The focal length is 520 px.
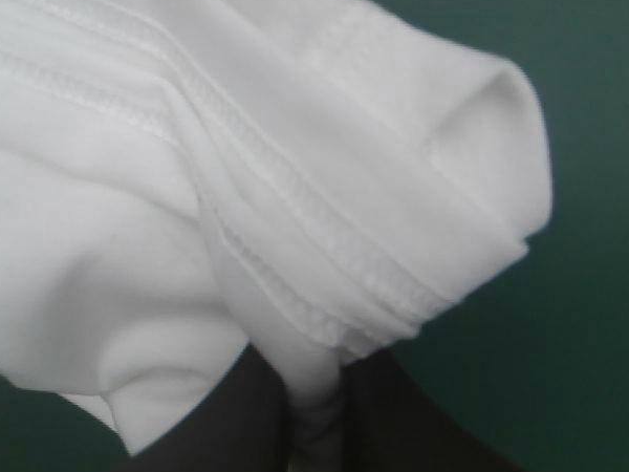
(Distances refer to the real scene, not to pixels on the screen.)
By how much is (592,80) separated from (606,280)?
0.060 meters

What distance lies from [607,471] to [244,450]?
16.4 cm

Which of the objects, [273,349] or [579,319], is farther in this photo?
[579,319]

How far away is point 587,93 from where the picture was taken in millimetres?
143

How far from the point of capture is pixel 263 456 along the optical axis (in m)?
0.068

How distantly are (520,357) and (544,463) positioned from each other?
1.64 inches

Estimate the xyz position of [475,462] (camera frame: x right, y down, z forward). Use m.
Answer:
(0.020, 0.028, 0.066)

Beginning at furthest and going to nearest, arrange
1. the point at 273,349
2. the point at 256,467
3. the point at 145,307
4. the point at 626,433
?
the point at 626,433 → the point at 145,307 → the point at 273,349 → the point at 256,467

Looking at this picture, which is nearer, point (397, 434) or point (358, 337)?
point (397, 434)

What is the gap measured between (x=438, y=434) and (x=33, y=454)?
20.4 centimetres

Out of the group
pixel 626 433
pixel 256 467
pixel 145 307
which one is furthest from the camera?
pixel 626 433

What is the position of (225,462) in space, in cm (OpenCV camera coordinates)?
(-1.1, 2.7, 6.5)

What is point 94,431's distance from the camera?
207 mm

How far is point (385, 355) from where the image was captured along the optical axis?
0.098 metres

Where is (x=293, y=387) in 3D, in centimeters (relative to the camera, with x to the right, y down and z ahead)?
(-0.4, 2.8, 9.7)

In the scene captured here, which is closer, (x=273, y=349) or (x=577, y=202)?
(x=273, y=349)

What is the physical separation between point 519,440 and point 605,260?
0.069 m

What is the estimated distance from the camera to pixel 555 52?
141 mm

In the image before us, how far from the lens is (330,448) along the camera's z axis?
0.344 feet

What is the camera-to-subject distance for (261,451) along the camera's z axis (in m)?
0.069

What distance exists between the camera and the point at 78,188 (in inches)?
4.95

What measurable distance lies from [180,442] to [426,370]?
0.123 metres

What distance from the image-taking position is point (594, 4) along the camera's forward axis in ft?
0.447
